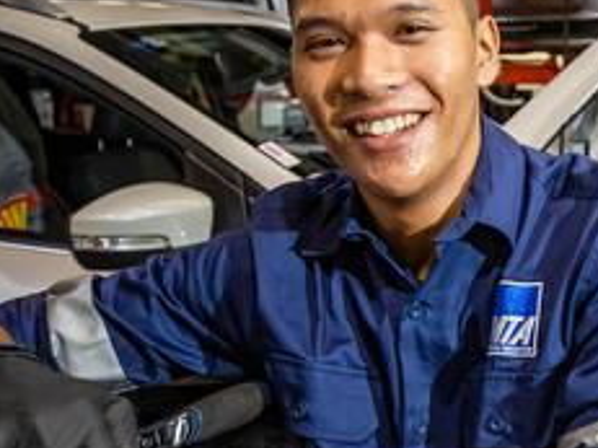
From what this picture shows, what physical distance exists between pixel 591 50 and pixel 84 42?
3.93 feet

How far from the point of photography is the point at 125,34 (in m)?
2.56

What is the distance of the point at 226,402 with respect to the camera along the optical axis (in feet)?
3.72

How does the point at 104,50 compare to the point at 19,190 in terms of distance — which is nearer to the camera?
the point at 104,50

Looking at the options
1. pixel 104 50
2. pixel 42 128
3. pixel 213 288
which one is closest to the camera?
pixel 213 288

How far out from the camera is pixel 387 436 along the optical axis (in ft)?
3.84

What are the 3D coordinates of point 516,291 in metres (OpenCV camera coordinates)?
(0.27, 0.08, 1.08)

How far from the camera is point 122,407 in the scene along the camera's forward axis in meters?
0.95

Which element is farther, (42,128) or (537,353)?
(42,128)

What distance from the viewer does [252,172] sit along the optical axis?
6.72 ft

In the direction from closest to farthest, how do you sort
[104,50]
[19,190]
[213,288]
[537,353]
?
[537,353]
[213,288]
[104,50]
[19,190]

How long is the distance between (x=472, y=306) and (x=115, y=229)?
2.96 ft

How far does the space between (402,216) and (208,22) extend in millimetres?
1910

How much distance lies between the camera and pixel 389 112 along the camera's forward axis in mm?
1101

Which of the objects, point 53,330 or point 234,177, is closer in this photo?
point 53,330

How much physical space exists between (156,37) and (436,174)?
1.75m

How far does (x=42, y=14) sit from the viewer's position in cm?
238

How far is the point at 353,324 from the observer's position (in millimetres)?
1202

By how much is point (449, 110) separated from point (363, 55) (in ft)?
0.42

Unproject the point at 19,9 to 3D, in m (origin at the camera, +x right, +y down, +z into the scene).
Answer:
(-0.69, -0.55, 2.42)

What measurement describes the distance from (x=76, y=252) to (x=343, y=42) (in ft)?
3.07

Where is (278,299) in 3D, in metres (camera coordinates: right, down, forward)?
(-0.02, 0.10, 1.25)

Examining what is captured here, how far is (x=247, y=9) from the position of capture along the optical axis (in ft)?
10.8
